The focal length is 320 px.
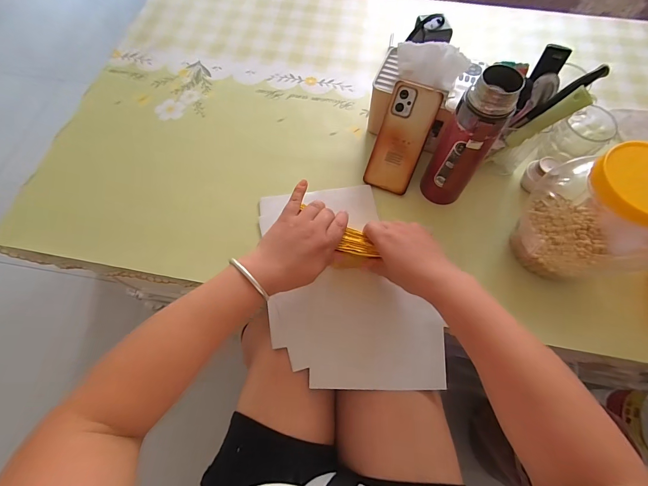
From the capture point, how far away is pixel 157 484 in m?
0.44

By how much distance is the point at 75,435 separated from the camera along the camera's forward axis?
255 mm

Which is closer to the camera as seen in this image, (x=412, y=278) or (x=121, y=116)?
(x=412, y=278)

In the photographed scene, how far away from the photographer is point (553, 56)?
0.46m

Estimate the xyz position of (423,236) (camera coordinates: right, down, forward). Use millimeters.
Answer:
(124, -8, 399)

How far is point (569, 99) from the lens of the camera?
44.5 cm

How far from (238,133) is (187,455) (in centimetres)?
54.1

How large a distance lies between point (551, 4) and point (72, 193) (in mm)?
1470

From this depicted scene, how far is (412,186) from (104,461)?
20.40 inches

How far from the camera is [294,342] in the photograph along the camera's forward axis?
45.3 cm

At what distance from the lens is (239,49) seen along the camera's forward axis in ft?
2.32

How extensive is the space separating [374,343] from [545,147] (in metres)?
0.43

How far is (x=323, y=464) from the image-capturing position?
16.86 inches

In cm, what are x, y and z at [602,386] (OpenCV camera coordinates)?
(71.6, 36.9, 82.5)

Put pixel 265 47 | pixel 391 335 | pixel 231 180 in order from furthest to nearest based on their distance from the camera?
pixel 265 47 > pixel 231 180 > pixel 391 335

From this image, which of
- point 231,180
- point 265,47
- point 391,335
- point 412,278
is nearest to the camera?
point 412,278

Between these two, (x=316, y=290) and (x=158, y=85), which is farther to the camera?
(x=158, y=85)

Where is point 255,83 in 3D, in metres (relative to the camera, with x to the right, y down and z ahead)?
(-0.140, -0.327, 0.660)

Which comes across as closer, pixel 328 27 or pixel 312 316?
pixel 312 316

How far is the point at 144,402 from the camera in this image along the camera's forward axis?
0.31 metres

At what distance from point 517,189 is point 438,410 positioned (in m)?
0.38

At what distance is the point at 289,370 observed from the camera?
44.4 cm

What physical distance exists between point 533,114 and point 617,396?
0.73 m
